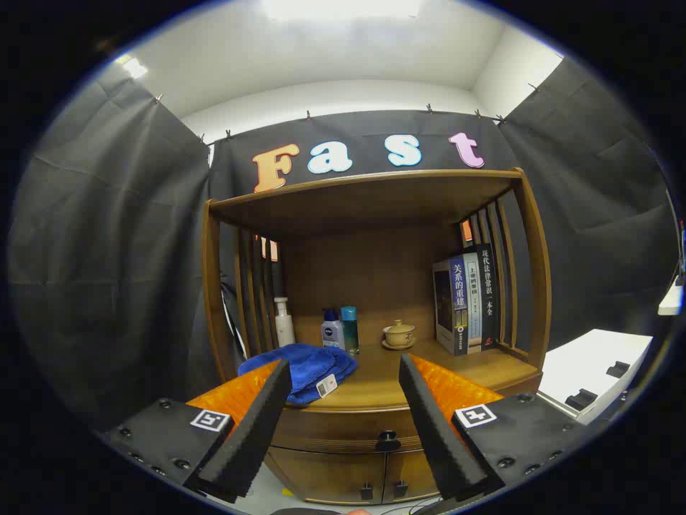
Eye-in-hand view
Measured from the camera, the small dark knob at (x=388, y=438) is 28.8 cm away.
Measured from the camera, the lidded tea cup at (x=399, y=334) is 57.9 cm away.
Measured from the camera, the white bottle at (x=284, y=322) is 59.5 cm away.
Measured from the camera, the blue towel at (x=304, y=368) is 36.0 cm away.
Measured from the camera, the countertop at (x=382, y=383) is 39.5 cm away.
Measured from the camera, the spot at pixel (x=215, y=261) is 40.1 cm away.
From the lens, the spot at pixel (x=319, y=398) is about 33.8 cm away.
